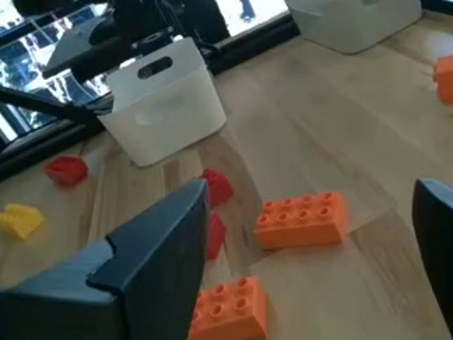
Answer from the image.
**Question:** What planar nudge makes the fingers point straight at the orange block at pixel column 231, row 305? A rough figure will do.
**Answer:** left 4 cm / down 15 cm

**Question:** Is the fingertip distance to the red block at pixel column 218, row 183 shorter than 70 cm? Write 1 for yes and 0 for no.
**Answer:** 1

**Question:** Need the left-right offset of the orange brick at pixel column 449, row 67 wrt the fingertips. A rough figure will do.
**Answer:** right 15 cm

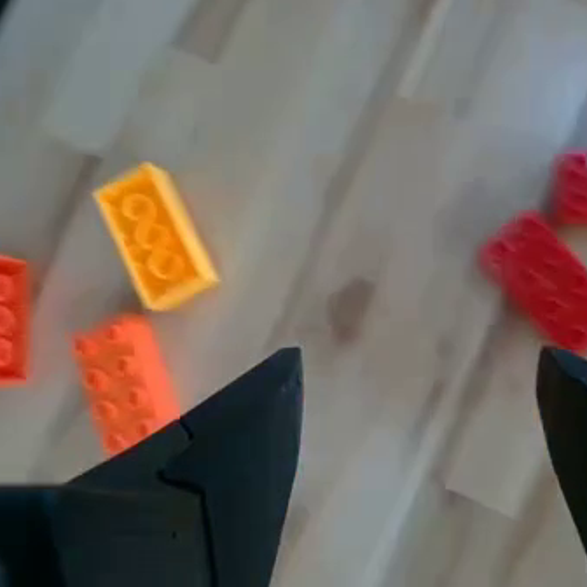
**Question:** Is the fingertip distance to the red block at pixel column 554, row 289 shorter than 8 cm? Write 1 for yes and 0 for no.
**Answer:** 0

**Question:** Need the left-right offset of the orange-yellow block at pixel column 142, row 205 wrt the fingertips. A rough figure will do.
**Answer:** left 12 cm

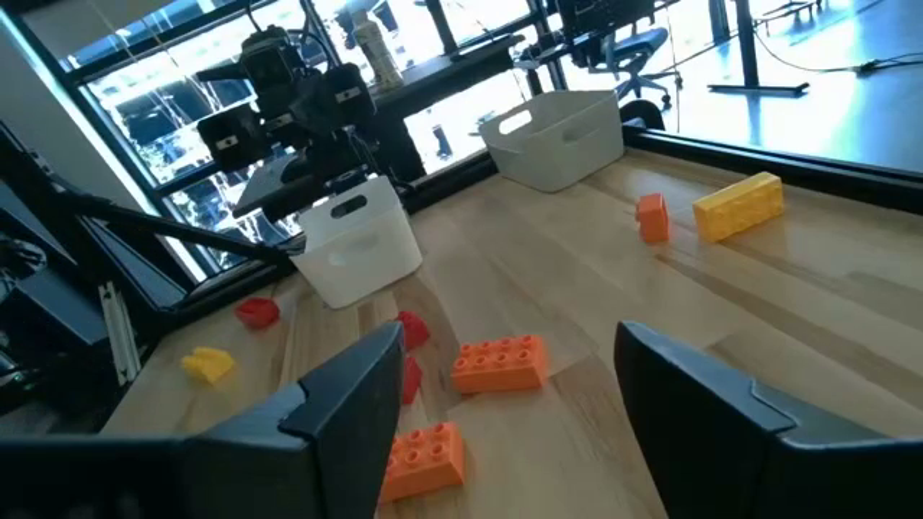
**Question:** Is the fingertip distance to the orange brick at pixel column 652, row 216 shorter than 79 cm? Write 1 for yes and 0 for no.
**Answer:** 1

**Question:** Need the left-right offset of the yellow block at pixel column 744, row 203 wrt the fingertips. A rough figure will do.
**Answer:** right 21 cm

